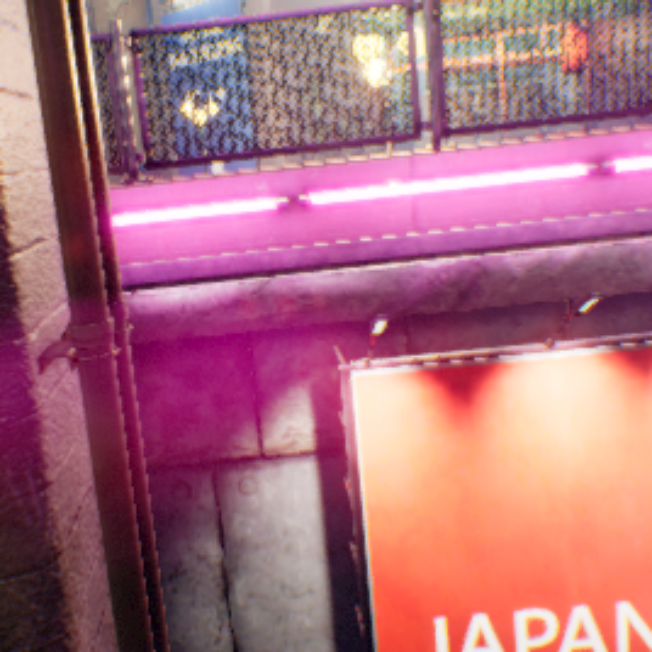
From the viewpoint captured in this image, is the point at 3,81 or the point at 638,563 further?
the point at 638,563

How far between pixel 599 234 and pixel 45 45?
4.18 metres

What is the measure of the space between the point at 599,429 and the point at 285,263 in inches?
97.0

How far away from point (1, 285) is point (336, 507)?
3679 mm

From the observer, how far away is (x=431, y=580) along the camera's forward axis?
5.92 metres

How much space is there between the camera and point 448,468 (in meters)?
5.74

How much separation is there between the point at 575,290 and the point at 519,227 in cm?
62

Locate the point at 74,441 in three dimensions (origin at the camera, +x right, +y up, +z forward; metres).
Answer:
(-1.51, -0.68, 4.50)

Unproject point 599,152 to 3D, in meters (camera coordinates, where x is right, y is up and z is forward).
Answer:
(2.08, 1.38, 6.37)

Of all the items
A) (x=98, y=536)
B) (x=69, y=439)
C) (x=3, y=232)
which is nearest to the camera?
(x=3, y=232)

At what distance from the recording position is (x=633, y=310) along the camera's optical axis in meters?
6.31

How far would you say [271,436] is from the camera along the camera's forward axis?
20.4 feet

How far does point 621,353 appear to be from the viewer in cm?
568

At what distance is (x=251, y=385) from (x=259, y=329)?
0.52m

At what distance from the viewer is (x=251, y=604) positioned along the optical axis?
656 cm

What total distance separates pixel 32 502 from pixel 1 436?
1.29 feet

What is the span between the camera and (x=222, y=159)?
6.50m

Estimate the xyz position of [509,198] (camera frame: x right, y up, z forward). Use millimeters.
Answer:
(1400, 1028, 6365)

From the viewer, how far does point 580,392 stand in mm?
5718

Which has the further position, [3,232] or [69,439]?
[69,439]

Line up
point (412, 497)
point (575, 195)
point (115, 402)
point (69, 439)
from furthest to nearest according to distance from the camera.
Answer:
point (575, 195) → point (412, 497) → point (69, 439) → point (115, 402)

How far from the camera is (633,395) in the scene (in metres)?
5.76

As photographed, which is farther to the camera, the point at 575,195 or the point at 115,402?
the point at 575,195
